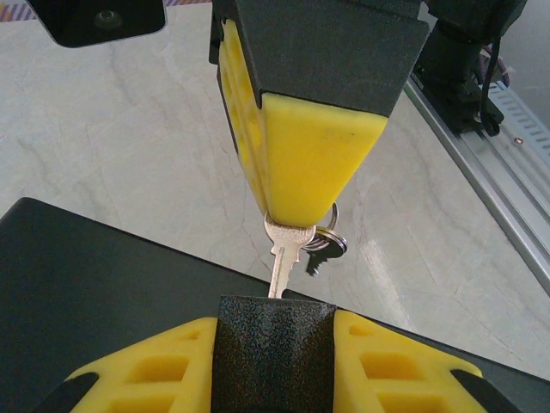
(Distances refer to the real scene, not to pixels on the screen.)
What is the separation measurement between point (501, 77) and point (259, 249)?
0.420 m

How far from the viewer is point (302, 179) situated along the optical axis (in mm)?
94

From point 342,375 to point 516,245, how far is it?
13.53 inches

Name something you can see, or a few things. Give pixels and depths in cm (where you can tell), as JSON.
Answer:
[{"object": "bench", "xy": [130, 129], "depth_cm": 37.9}, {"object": "key ring", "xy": [331, 242]}]

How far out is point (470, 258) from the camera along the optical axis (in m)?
0.315

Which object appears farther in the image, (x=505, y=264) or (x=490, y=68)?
(x=490, y=68)

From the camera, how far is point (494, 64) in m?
0.384

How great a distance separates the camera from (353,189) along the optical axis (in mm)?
350

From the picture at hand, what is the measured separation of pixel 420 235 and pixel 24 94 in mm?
477

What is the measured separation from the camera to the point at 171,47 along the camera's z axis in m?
0.462

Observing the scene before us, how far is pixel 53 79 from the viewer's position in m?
0.418

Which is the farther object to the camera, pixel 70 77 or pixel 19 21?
pixel 19 21

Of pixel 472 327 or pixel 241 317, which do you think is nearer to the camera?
pixel 241 317

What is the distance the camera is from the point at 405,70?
3.49 inches

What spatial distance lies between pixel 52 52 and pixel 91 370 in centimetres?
51.7

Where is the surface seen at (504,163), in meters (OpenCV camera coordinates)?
(0.265, -0.049, 0.378)

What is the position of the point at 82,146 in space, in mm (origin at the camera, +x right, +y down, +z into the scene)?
(-204, -66, 363)

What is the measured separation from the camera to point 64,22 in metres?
0.115
